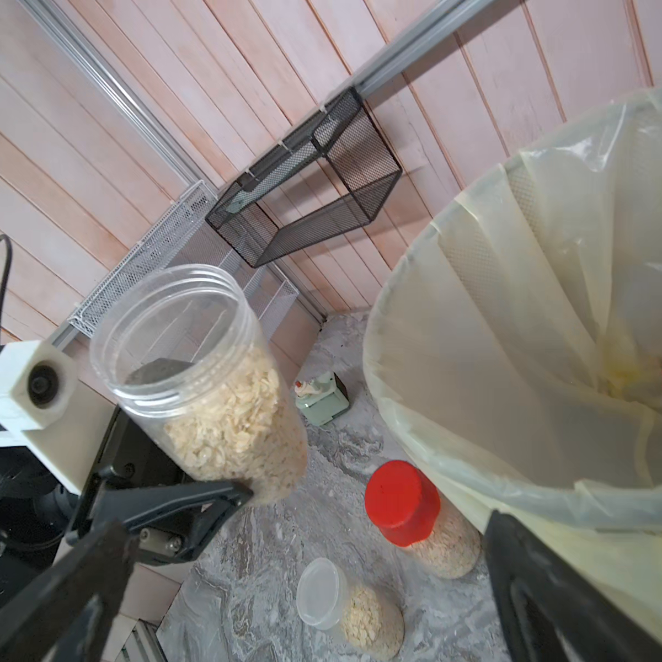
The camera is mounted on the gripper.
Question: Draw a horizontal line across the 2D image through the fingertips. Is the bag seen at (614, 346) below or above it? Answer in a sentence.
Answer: In the 2D image, the bag seen at (614, 346) is above the fingertips.

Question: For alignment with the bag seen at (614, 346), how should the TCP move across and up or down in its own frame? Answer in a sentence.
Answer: It's 27.1cm right and 7.6cm down.

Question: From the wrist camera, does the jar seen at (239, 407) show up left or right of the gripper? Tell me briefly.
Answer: Going by the photo, left.

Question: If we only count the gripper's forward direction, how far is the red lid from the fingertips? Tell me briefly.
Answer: Something like 19.1cm.

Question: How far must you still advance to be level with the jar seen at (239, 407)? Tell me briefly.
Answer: Roughly 6.8cm.

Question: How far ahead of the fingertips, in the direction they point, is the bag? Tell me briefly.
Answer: About 23.1cm, forward only.

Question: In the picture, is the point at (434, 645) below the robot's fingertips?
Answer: Yes.

